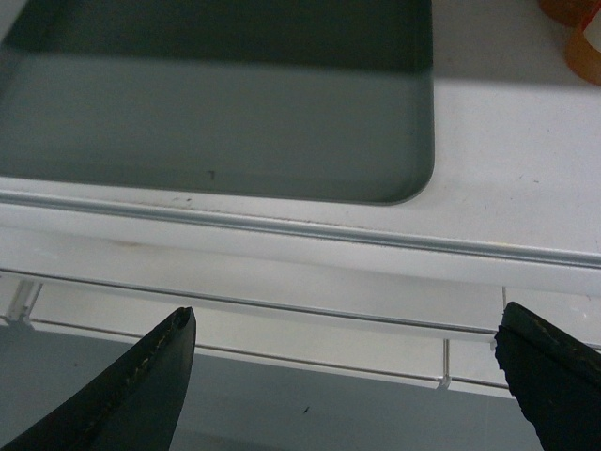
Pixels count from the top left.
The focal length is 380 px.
the tray at (217, 113) L-R distance from jaws: 8.2 centimetres left
depth at the tray at (217, 113): 28.5 centimetres
